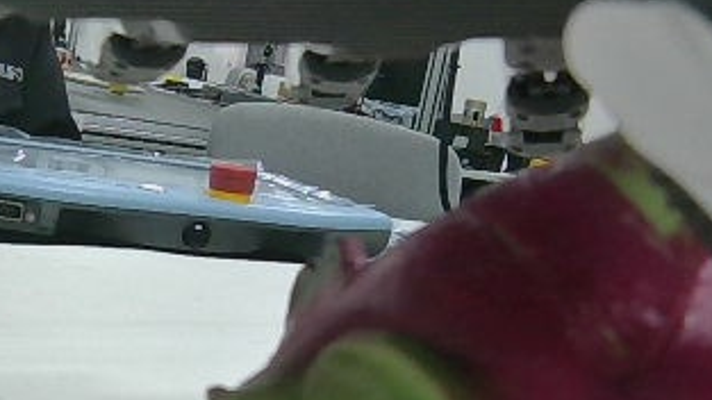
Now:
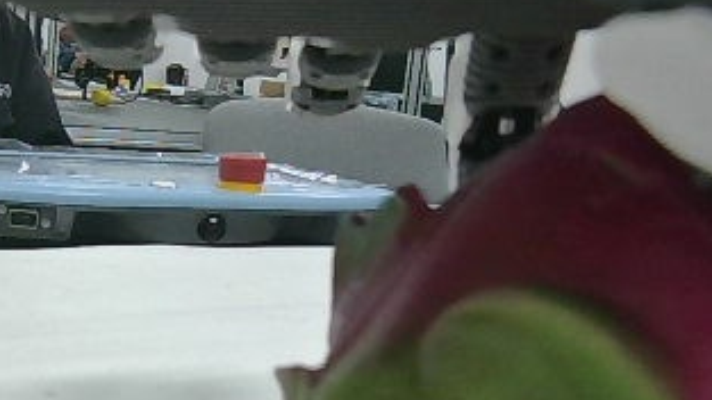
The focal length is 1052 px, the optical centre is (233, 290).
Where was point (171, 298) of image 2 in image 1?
[138, 308]
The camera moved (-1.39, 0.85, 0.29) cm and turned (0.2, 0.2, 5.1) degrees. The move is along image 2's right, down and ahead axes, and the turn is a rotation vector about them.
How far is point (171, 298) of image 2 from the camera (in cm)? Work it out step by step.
Same point in image 1: (138, 308)
Lens distortion: small
With the camera's turn undone = (138, 308) rotated by (-0.2, -0.2, -5.1) degrees = (136, 320)
Disparity in x = 136 - 171 = -35 px
Pixels from centre = 136 - 233 = -97 px
Depth = (focal length × move right - pixels from centre × move ahead) / disparity = (1052 × (-1.39) - (-97) × 0.29) / (-35) = (-1462.28 - (-28.13)) / (-35) = -1434.15 / (-35) = 41.0 cm
